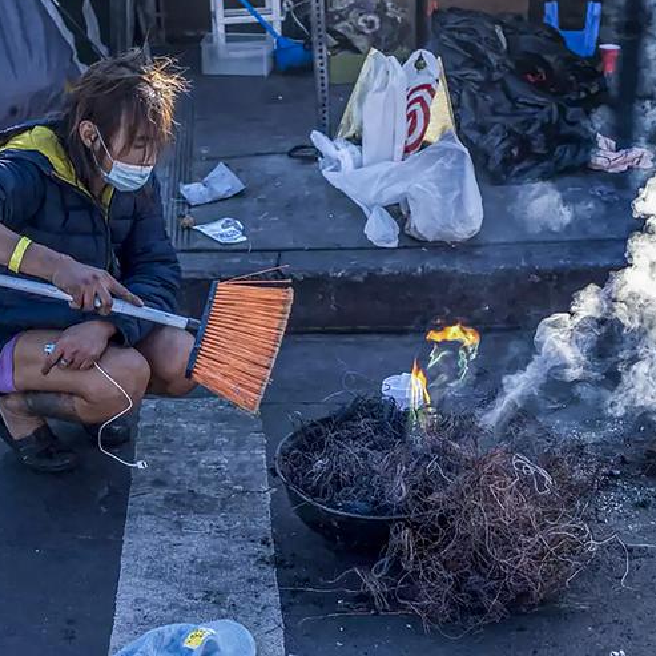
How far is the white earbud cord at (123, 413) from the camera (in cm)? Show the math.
Opposite edges: (100, 363), (125, 466)
Actual size: about 39.1 cm
Size in pixels = sqrt((125 - 100)^2 + (466 - 363)^2) = 106 px
Focal length: about 1160 px
Depth = focal length * actual size / size in pixels = 1160 * 39.1 / 106 = 427.9 cm
